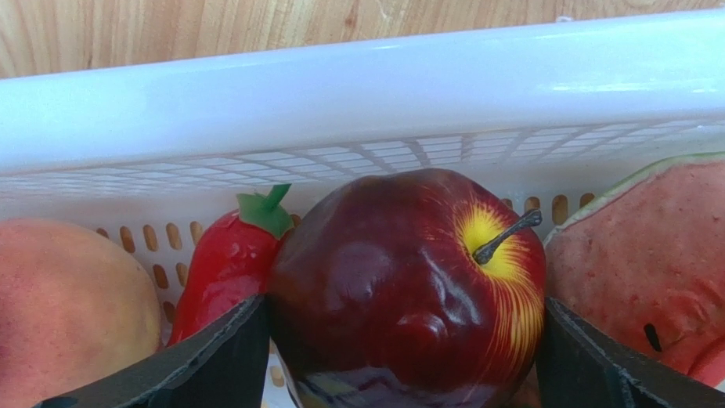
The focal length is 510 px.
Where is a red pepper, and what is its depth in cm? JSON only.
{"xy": [226, 269], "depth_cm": 14.6}
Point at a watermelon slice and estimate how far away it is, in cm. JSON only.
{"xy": [715, 258], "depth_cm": 10.7}
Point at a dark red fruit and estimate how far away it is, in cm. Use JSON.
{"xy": [408, 305], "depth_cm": 11.1}
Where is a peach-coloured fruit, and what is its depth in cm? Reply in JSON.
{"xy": [37, 310], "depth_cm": 13.3}
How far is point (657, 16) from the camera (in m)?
0.070
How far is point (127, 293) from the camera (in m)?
0.159
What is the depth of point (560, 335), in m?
0.122
